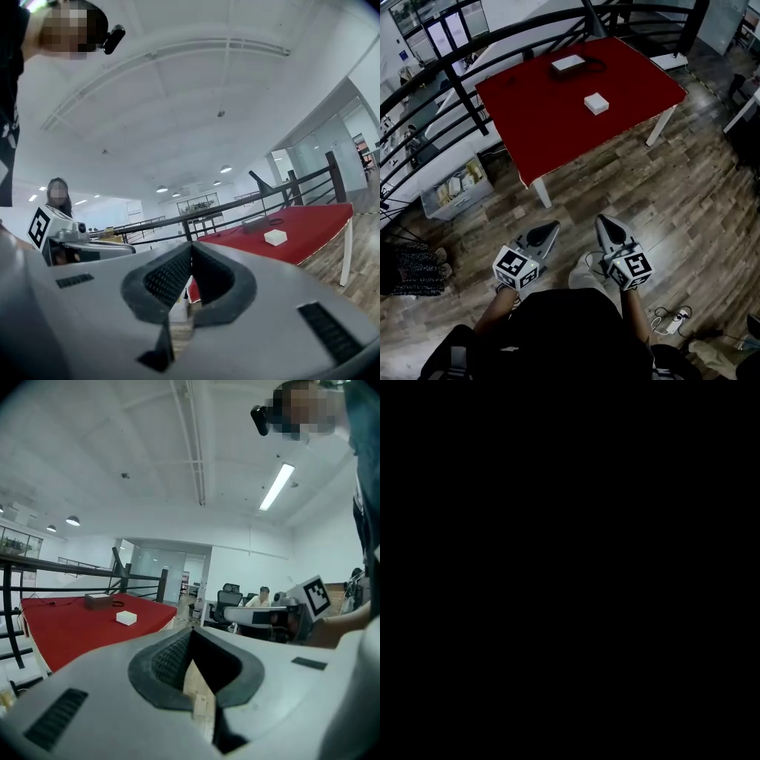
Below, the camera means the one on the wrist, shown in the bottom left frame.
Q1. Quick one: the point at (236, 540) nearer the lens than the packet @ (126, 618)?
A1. no

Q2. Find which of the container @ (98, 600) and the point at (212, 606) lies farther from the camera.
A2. the point at (212, 606)

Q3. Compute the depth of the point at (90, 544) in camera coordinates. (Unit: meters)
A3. approx. 4.150 m

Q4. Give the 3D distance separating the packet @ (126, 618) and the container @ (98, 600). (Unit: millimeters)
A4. approx. 324 mm

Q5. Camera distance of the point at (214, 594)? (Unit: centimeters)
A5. approx. 313.5 cm

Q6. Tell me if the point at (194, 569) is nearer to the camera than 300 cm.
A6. no

